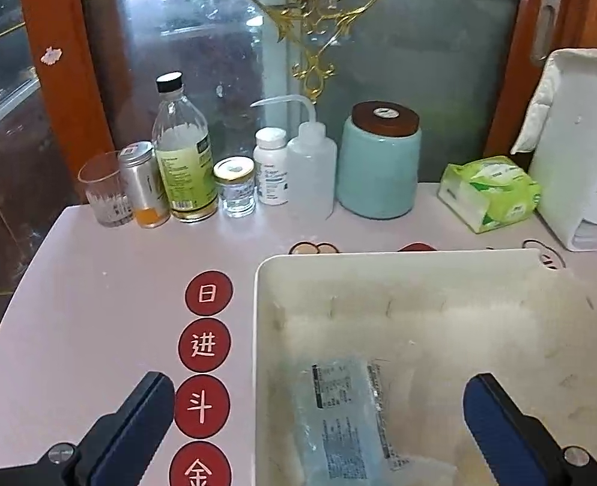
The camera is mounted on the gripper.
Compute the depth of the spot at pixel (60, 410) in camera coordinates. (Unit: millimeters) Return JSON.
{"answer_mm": 296}
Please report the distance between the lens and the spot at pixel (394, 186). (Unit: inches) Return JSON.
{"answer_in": 18.2}
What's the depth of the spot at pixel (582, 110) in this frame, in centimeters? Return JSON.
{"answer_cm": 36.0}
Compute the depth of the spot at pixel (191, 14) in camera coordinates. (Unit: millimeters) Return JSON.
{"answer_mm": 401}
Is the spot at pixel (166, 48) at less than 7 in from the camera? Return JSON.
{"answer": false}
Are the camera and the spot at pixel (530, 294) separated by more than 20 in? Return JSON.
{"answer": false}
